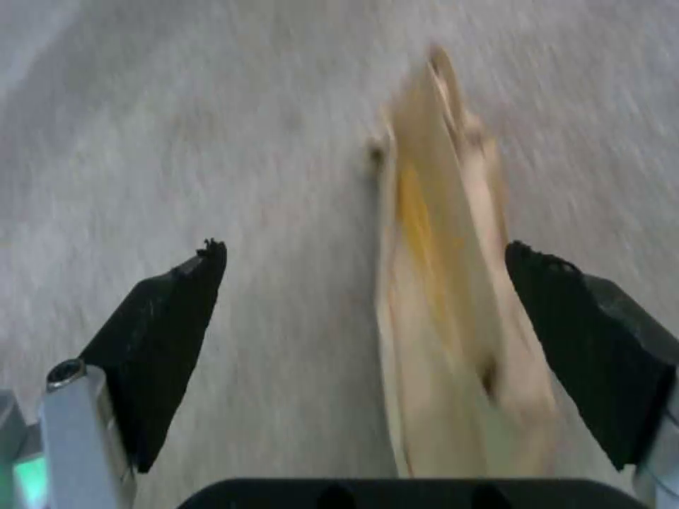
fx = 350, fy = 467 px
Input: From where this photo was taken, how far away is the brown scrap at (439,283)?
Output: 16.5 cm
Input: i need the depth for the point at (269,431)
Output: 20.2 cm
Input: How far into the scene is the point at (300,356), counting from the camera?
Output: 21.1 cm
